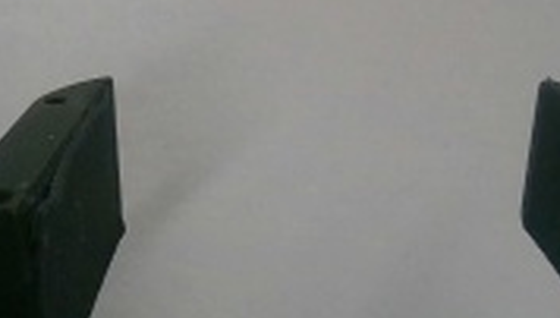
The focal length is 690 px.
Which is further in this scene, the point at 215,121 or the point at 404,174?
the point at 404,174

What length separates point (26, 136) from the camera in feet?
0.276

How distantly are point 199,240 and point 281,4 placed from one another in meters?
0.074

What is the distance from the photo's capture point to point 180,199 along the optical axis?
15.7 centimetres

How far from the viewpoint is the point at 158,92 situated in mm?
164

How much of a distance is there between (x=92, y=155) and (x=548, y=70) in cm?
18.7

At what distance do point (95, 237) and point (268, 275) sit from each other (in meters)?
0.072

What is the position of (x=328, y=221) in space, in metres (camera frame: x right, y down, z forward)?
(0.012, 0.016, 0.173)

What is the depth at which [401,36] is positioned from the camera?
0.208m

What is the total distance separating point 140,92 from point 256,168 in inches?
1.33

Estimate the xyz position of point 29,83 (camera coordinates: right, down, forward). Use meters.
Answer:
(-0.056, -0.017, 0.150)

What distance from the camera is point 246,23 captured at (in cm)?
18.3

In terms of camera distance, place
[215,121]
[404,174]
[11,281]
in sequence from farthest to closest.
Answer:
[404,174], [215,121], [11,281]

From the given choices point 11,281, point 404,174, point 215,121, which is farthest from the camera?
point 404,174

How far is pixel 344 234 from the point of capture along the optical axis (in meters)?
0.174

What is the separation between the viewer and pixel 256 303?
15.7 cm

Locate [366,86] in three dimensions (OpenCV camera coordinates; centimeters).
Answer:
(2.4, -2.1, 19.5)

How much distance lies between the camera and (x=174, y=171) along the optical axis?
0.521 feet

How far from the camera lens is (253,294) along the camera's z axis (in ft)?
0.516

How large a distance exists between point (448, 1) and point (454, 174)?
0.062 meters

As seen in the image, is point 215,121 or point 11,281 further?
point 215,121

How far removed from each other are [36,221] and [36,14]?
0.099 metres

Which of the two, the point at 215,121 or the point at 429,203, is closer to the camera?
the point at 215,121
